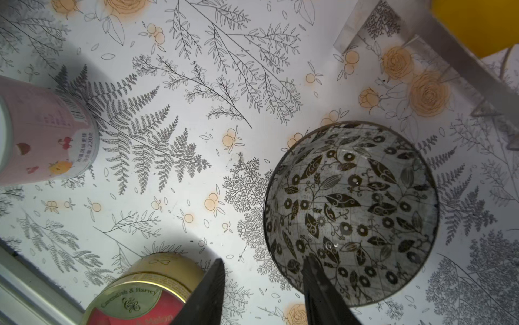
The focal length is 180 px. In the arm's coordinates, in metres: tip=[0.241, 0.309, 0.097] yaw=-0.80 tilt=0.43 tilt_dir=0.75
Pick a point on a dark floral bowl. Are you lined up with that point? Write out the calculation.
Dark floral bowl: at (351, 210)
Spot straight below the gripper: (262, 244)
Error right in the image: about 0.080 m
Error up in the image: about 0.009 m
Image right, in the arm's axes = (cos(yaw), sin(yaw)) = (cos(-0.80), sin(-0.80)) = (0.697, -0.717)
Image up, in the arm's axes = (-sin(yaw), cos(yaw)) = (0.717, 0.697)
Move = error right * image right + error up * image up = 0.080 * (0.697, -0.717) + 0.009 * (0.717, 0.697) = (0.062, -0.051) m
Goal = tip + move = (0.241, 0.309) + (0.062, -0.051) = (0.303, 0.258) m
Length of the move = sqrt(0.062^2 + (-0.051)^2) = 0.080 m
Lined up (within 0.02 m)? 0.080 >= 0.02, so no
